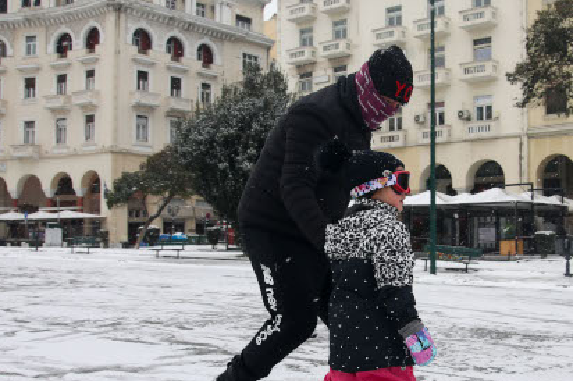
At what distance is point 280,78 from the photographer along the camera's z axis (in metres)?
27.2

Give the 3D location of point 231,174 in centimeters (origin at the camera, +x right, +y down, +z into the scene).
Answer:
(-183, -52, 2274)

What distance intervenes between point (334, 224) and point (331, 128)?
541 millimetres

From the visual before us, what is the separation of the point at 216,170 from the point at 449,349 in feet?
62.0

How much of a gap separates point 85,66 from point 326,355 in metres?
42.0

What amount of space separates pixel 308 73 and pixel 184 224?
14.7 m

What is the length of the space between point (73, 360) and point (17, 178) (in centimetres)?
4498

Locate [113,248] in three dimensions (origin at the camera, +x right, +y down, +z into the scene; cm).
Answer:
(-1015, 354, 3990)

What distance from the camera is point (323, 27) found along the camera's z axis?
3792 cm

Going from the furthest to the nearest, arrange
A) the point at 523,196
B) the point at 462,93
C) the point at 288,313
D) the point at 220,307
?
the point at 462,93
the point at 523,196
the point at 220,307
the point at 288,313

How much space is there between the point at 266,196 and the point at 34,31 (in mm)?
47877

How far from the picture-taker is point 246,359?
9.81 ft

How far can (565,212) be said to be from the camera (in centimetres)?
2410

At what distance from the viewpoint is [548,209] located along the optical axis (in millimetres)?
23512

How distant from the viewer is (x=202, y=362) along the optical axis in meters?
4.78

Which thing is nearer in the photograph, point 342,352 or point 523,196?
point 342,352

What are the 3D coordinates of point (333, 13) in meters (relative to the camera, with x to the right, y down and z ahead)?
(2.76, -9.97, 37.07)

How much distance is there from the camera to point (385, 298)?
222cm

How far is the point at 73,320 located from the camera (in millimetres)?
7140

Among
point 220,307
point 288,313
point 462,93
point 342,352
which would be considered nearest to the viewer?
point 342,352

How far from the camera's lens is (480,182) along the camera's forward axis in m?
32.2

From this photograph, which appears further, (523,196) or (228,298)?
(523,196)

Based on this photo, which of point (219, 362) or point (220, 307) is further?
point (220, 307)
